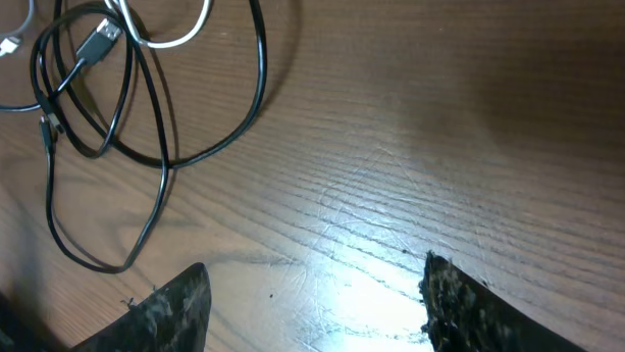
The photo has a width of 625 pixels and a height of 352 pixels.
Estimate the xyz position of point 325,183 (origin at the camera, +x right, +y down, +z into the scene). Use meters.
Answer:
(0.007, 0.004, 0.183)

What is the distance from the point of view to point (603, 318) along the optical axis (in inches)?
5.30

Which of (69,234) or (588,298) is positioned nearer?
(588,298)

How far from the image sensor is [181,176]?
0.761 feet

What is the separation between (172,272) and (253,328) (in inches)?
3.07

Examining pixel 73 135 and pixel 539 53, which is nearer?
pixel 539 53

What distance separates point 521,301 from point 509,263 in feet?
0.06

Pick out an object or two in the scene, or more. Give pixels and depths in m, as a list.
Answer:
- wood-grain table (413, 115): 0.159 m

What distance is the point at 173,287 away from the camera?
7.6 cm

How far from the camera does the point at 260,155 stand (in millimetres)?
200

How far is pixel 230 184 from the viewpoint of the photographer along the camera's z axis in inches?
8.39

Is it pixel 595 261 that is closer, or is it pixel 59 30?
pixel 595 261

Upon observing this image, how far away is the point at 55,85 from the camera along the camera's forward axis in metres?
0.29

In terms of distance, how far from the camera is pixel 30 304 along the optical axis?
0.36 m

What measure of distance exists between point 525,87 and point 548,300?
0.09 metres

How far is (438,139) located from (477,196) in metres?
0.03

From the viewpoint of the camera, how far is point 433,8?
0.490 ft

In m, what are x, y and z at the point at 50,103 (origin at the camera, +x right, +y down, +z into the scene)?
(-0.230, -0.064, 0.285)
